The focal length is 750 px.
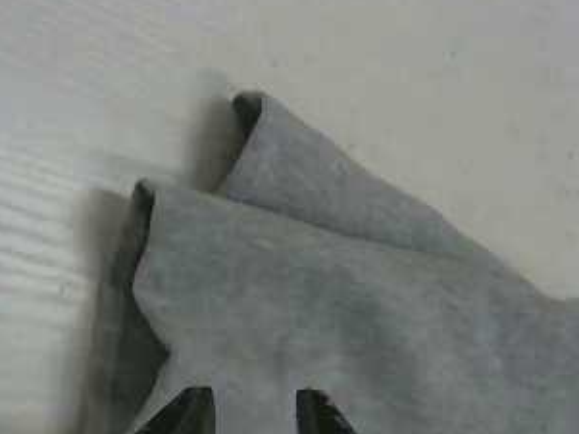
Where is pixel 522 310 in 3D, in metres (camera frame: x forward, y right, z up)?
(0.275, 0.086, -0.034)

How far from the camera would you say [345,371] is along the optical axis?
23.1cm

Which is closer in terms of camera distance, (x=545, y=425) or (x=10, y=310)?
(x=10, y=310)

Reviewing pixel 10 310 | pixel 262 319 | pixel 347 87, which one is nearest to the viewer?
pixel 10 310

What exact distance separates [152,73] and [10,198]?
5.6 centimetres

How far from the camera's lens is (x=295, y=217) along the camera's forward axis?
22.3cm

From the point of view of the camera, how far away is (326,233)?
0.224 metres

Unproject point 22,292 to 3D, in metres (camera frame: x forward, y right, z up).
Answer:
(0.180, -0.065, -0.018)

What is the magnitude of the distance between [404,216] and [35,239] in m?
0.122

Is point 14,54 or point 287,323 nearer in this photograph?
point 14,54

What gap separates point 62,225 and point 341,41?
12.6cm

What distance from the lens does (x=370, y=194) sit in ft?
0.798

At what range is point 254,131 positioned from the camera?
217mm

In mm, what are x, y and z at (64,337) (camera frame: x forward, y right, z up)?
(186, -57, -30)

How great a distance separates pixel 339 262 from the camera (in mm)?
223

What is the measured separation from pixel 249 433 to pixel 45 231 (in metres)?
0.076

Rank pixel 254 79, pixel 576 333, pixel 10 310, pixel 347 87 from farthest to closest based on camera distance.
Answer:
pixel 576 333, pixel 347 87, pixel 254 79, pixel 10 310

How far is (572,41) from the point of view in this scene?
39.1 centimetres

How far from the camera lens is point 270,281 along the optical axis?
0.697 ft

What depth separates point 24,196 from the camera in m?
0.184

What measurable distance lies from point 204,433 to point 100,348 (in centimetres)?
6.0

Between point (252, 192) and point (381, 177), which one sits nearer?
point (252, 192)

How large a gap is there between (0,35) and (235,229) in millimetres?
74
